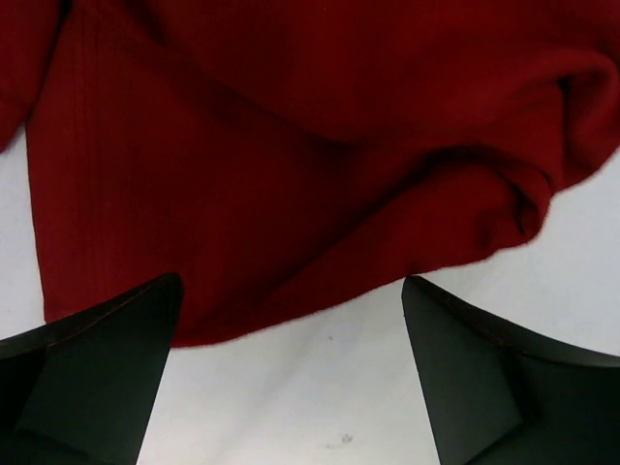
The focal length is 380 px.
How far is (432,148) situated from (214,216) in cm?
8.9

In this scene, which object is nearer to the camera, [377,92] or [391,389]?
[377,92]

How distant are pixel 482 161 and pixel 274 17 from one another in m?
0.094

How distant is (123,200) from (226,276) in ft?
0.165

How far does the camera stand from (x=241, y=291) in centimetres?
16.7

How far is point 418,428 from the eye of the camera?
23.6 cm

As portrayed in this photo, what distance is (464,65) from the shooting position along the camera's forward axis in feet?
0.411

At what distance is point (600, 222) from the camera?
179mm

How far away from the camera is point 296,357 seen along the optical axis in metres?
0.192

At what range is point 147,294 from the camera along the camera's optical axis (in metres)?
0.120

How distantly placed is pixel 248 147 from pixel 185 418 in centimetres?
15.1

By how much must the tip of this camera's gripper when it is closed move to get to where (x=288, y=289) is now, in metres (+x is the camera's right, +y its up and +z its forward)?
(-0.002, -0.005, 0.014)

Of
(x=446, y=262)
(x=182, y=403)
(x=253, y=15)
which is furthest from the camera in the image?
(x=182, y=403)

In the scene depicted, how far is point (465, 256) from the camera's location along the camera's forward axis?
0.158m

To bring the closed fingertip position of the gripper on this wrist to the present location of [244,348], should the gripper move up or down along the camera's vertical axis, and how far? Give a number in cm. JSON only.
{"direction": "down", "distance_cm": 3.7}

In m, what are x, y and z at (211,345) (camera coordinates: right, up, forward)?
(-0.044, -0.050, 0.176)

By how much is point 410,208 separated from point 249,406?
136mm

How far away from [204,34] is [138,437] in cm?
12.5

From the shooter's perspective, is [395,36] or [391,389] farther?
[391,389]

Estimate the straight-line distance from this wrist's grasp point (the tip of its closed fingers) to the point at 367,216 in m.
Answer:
0.041

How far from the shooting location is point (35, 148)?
0.129m

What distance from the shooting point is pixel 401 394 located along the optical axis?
0.218 m

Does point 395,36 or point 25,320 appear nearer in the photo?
point 395,36

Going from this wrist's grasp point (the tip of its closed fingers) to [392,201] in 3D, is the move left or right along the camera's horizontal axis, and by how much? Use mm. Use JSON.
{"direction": "right", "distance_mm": 41}

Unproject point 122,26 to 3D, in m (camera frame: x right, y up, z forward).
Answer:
(-0.057, 0.066, 0.117)

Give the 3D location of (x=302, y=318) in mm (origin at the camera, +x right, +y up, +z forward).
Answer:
(-1, -38, 180)

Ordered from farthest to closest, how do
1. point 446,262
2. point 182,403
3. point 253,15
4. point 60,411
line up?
point 182,403 → point 446,262 → point 253,15 → point 60,411
